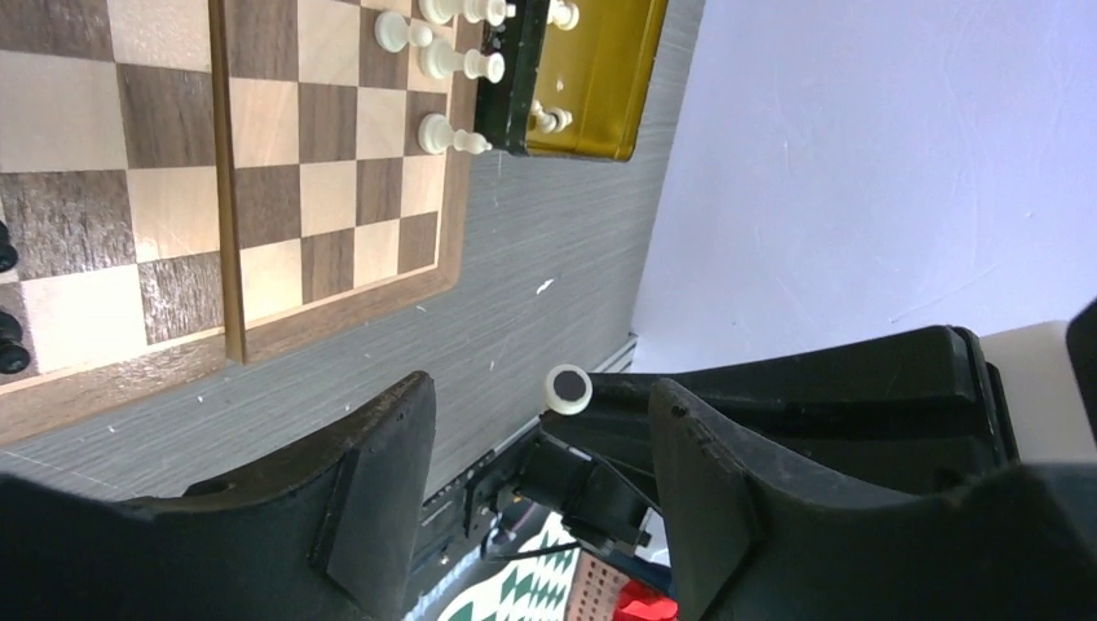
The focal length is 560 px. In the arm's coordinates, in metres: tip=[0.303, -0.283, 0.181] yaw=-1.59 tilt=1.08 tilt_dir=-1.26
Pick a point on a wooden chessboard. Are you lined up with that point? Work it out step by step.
Wooden chessboard: pixel (234, 210)
Going straight down, the gripper lands at: (217, 262)
Error right in the image ~ 0.013 m
Error up in the image ~ 0.016 m
Image right, in the arm's axes = (cos(yaw), sin(yaw)) = (cos(-1.59), sin(-1.59)) = (-0.019, -1.000)
Image up, in the arm's axes = (-sin(yaw), cos(yaw)) = (1.000, -0.019)
Move = error right * image right + error up * image up = 0.013 * (-0.019, -1.000) + 0.016 * (1.000, -0.019) = (0.016, -0.013) m
New position = tip + move = (0.303, -0.283) + (0.016, -0.013) = (0.319, -0.296) m
Distance to move = sqrt(0.016**2 + (-0.013)**2) = 0.021 m
Lined up (within 0.02 m)? 0.021 >= 0.02, so no
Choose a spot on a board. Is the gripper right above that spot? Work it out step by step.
Board: pixel (344, 201)
Going straight down, the gripper lands at: (217, 262)
Error right in the image ~ 0.061 m
Error up in the image ~ 0.003 m
Image right, in the arm's axes = (cos(yaw), sin(yaw)) = (cos(-1.59), sin(-1.59)) = (-0.019, -1.000)
Image up, in the arm's axes = (-sin(yaw), cos(yaw)) = (1.000, -0.019)
Move = error right * image right + error up * image up = 0.061 * (-0.019, -1.000) + 0.003 * (1.000, -0.019) = (0.002, -0.061) m
New position = tip + move = (0.303, -0.283) + (0.002, -0.061) = (0.305, -0.344) m
Distance to move = sqrt(0.002**2 + (-0.061)**2) = 0.061 m
Lined up (within 0.02 m)? 0.061 >= 0.02, so no
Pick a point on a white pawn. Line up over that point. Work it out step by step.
White pawn: pixel (440, 136)
Going straight down, the gripper lands at: (217, 262)
Error right in the image ~ 0.118 m
Error up in the image ~ 0.019 m
Image right, in the arm's axes = (cos(yaw), sin(yaw)) = (cos(-1.59), sin(-1.59)) = (-0.019, -1.000)
Image up, in the arm's axes = (-sin(yaw), cos(yaw)) = (1.000, -0.019)
Move = error right * image right + error up * image up = 0.118 * (-0.019, -1.000) + 0.019 * (1.000, -0.019) = (0.017, -0.118) m
New position = tip + move = (0.303, -0.283) + (0.017, -0.118) = (0.320, -0.401) m
Distance to move = sqrt(0.017**2 + (-0.118)**2) = 0.119 m
Lined up before the move (within 0.02 m)? 0.119 >= 0.02, so no
